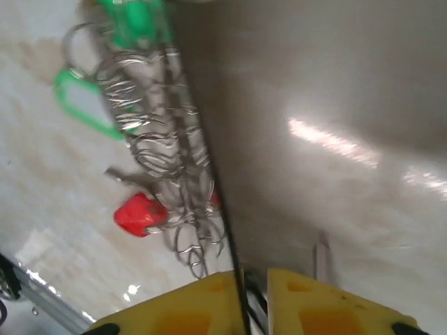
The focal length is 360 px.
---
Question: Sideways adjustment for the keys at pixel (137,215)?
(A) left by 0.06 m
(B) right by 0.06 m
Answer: (A) left by 0.06 m

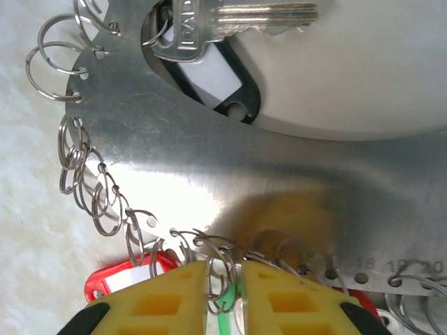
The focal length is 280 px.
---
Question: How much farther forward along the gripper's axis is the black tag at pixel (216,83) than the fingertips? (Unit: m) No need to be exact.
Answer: 0.03 m.

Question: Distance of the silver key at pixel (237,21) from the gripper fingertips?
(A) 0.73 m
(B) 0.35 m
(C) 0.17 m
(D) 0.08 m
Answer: (D) 0.08 m

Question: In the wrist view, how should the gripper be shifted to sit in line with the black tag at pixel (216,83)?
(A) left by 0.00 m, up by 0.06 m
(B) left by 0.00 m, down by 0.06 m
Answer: (A) left by 0.00 m, up by 0.06 m

